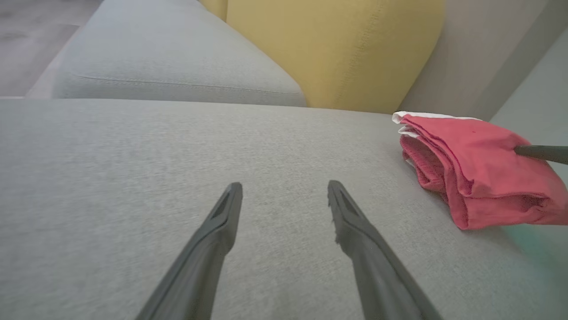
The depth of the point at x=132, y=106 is 258 mm.
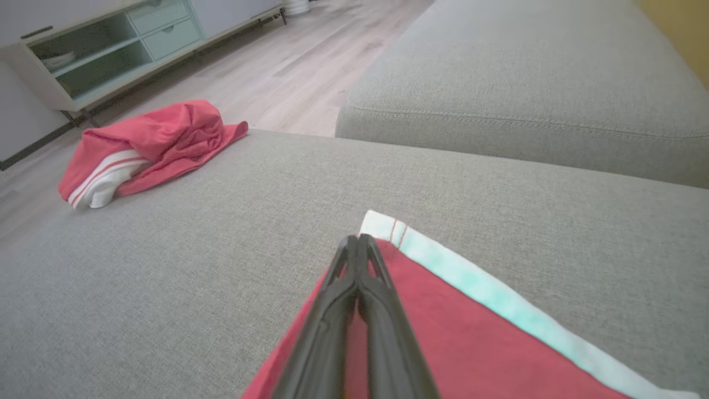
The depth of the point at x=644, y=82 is 344 mm.
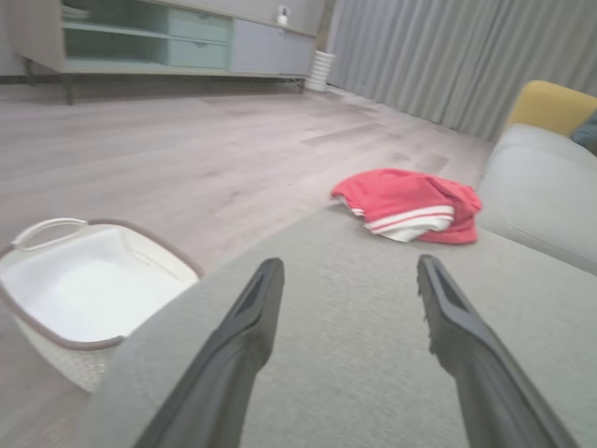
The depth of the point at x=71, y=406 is 553 mm.
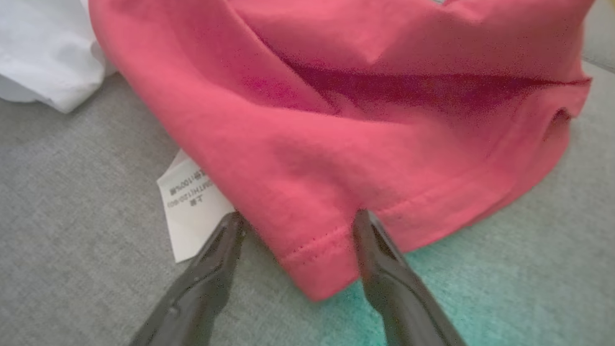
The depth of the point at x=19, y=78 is 126 mm.
